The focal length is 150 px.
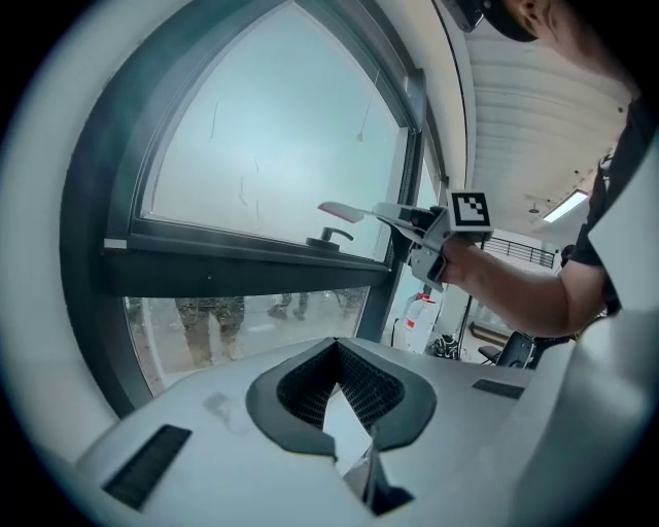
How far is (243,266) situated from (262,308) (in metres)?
0.196

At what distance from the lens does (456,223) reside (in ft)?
0.570

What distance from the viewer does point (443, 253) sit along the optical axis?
201 mm

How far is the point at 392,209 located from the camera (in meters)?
0.242

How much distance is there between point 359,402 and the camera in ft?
0.252

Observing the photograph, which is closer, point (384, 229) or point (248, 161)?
point (248, 161)

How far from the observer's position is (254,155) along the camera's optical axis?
10.22 inches

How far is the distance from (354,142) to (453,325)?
3.293m

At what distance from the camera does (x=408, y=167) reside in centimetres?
64.9

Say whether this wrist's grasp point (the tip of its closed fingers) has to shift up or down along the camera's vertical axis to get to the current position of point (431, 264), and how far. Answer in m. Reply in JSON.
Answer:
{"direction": "up", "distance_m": 0.052}

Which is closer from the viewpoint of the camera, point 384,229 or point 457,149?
point 384,229

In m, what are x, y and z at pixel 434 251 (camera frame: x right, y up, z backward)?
(0.153, 0.017, -0.207)

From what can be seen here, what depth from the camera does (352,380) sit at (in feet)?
0.278

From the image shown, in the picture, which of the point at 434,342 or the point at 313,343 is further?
the point at 434,342

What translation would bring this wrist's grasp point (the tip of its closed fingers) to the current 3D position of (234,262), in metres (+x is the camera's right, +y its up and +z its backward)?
(-0.166, 0.054, -0.120)

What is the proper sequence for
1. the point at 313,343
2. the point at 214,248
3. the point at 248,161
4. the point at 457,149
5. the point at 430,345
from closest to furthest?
1. the point at 313,343
2. the point at 214,248
3. the point at 248,161
4. the point at 457,149
5. the point at 430,345

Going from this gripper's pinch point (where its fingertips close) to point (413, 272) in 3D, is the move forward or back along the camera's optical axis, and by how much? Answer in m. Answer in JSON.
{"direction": "forward", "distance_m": 0.117}

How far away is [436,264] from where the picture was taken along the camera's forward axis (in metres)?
0.211

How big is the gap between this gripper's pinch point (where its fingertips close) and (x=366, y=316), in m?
0.744

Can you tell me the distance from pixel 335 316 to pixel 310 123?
27.37 inches

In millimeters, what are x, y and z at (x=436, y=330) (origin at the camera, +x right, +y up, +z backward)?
(1986, -1290, -2484)

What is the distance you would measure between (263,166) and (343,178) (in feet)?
0.851

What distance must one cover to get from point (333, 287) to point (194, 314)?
0.358 m

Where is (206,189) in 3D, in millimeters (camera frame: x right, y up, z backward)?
(-223, 131, -218)

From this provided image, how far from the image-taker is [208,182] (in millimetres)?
217

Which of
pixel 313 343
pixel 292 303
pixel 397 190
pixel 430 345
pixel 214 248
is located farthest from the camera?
pixel 430 345

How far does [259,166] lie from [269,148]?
0.152 feet
